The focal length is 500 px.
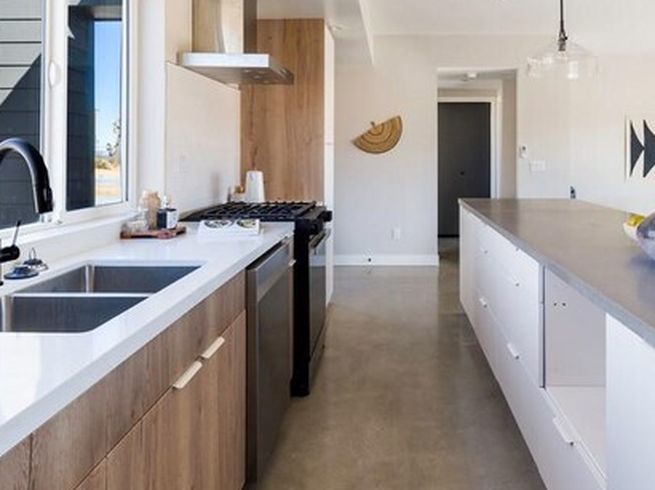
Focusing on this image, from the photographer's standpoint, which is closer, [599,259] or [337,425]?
[599,259]

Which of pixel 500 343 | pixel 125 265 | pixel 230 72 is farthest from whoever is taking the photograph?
pixel 230 72

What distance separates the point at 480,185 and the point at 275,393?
6842 mm

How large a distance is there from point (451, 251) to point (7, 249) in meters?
5.96

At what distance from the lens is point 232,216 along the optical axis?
272 centimetres

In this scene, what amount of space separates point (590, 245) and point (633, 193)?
5216 millimetres

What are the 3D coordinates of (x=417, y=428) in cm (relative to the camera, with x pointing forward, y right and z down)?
(230, 42, 82)

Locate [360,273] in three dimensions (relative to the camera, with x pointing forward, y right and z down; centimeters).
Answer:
(548, 38, 30)

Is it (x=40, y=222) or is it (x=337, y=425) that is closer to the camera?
(x=40, y=222)

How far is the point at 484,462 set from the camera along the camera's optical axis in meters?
2.01

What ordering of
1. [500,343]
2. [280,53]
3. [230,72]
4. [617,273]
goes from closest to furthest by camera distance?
1. [617,273]
2. [500,343]
3. [230,72]
4. [280,53]

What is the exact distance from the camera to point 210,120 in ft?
10.3

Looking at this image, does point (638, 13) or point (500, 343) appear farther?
point (638, 13)

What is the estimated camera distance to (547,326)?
5.43 ft

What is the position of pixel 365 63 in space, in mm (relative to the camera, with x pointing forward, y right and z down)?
(5616, 449, -2137)

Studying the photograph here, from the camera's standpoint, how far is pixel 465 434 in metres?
2.21

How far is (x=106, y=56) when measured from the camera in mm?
2421

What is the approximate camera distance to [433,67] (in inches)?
220

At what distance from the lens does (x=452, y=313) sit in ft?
13.0

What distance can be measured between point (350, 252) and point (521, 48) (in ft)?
10.3

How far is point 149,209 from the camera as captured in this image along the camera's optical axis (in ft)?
7.73

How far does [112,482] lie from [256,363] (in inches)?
33.4

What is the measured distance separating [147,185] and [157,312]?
167 centimetres
